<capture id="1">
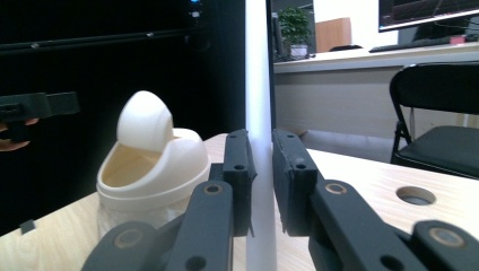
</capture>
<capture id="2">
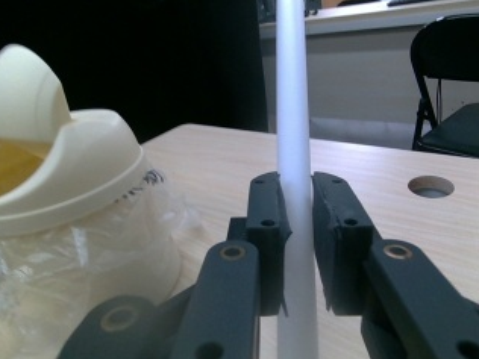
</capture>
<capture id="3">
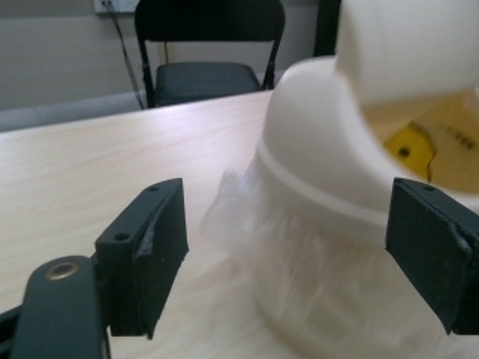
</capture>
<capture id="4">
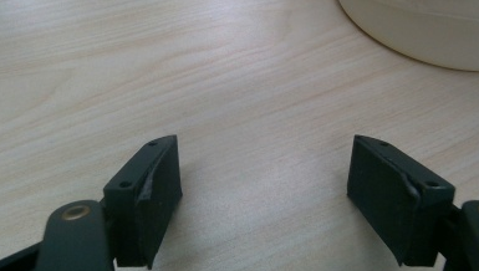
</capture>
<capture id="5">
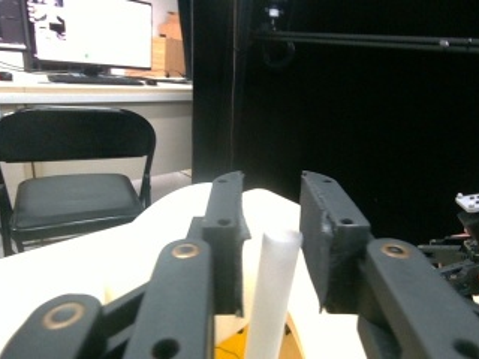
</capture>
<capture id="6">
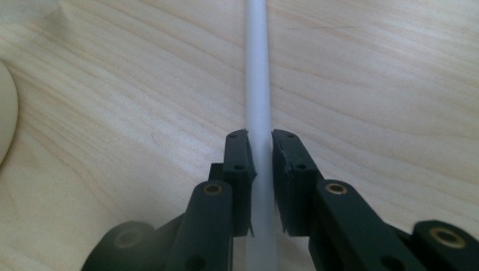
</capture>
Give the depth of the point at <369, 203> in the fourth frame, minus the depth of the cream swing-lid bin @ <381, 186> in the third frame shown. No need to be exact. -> -41 mm.
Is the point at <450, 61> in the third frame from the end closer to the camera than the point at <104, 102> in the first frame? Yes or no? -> Yes.
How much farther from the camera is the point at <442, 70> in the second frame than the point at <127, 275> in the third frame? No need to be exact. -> 762 mm.
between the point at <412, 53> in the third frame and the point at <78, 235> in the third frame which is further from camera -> The point at <78, 235> in the third frame.
